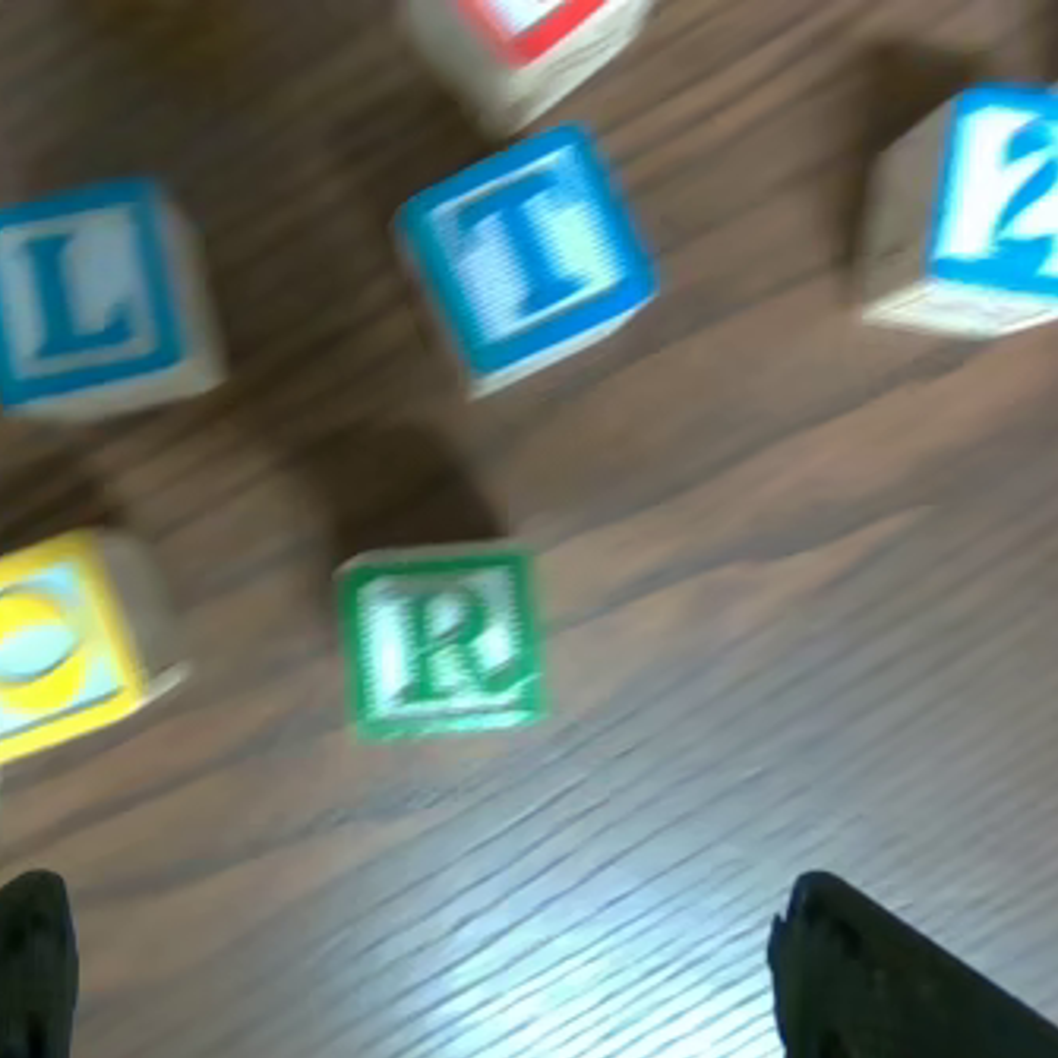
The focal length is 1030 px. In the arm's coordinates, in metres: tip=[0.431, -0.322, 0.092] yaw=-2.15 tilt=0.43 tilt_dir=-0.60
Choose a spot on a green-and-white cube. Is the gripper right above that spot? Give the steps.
Green-and-white cube: pixel (440, 611)
Spot straight below the gripper: (404, 739)
Error right in the picture ≈ 0.006 m
Error up in the picture ≈ 0.025 m
Picture right, in the arm's axes = (cos(yaw), sin(yaw)) = (cos(-2.15), sin(-2.15)) = (-0.547, -0.837)
Picture up, in the arm's axes = (-sin(yaw), cos(yaw)) = (0.837, -0.547)
Move = error right · picture right + error up · picture up = 0.006 · (-0.547, -0.837) + 0.025 · (0.837, -0.547) = (0.018, -0.019) m
Target = tip + move = (0.431, -0.322) + (0.018, -0.019) = (0.449, -0.341) m
Length of the move = √(0.018² + (-0.019)²) = 0.026 m
Lined up (within 0.02 m)? 0.026 ≥ 0.02, so no
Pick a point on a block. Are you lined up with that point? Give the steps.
Block: pixel (522, 247)
Spot straight below the gripper: (404, 739)
Error right in the picture ≈ 0.018 m
Error up in the picture ≈ 0.081 m
Picture right, in the arm's axes = (cos(yaw), sin(yaw)) = (cos(-2.15), sin(-2.15)) = (-0.547, -0.837)
Picture up, in the arm's axes = (-sin(yaw), cos(yaw)) = (0.837, -0.547)
Move = error right · picture right + error up · picture up = 0.018 · (-0.547, -0.837) + 0.081 · (0.837, -0.547) = (0.058, -0.059) m
Target = tip + move = (0.431, -0.322) + (0.058, -0.059) = (0.489, -0.381) m
Length of the move = √(0.058² + (-0.059)²) = 0.083 m
Lined up (within 0.02 m)? 0.083 ≥ 0.02, so no
